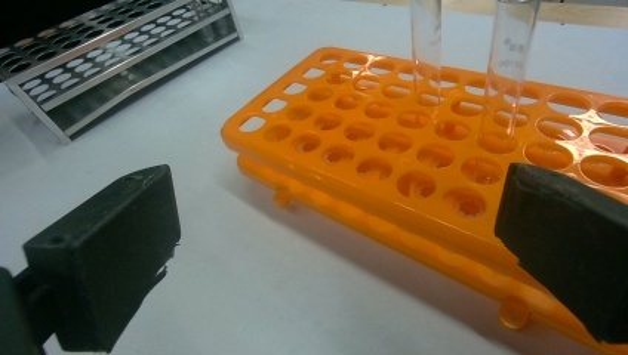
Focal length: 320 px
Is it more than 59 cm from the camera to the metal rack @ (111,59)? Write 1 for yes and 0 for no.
0
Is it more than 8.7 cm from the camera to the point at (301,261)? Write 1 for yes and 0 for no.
1
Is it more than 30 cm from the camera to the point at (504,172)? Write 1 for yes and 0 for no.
0
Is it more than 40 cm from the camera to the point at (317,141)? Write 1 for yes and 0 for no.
0
